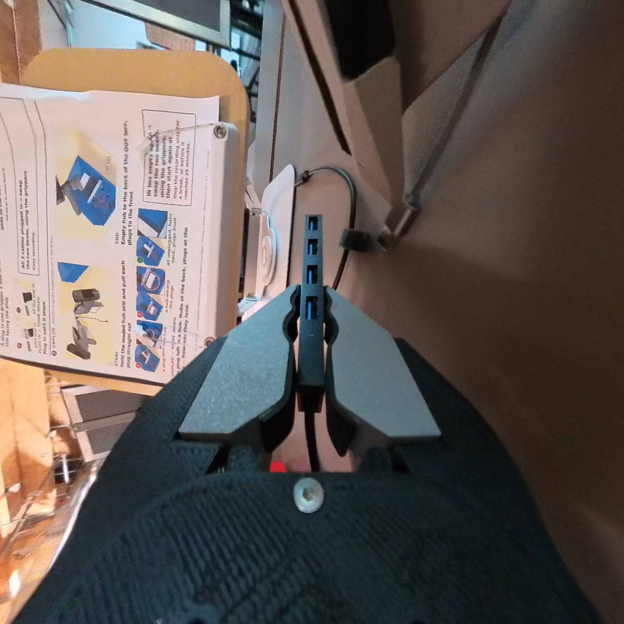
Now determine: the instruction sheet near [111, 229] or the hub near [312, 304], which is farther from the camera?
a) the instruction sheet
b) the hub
a
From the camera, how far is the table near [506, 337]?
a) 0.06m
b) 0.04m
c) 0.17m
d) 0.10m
d
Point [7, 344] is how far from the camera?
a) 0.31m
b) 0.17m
a
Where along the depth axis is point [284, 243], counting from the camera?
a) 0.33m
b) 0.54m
a
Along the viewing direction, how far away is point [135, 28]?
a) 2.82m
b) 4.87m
b
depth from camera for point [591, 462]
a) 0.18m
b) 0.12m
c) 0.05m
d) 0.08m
d
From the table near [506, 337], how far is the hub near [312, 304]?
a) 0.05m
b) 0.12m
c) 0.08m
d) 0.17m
c
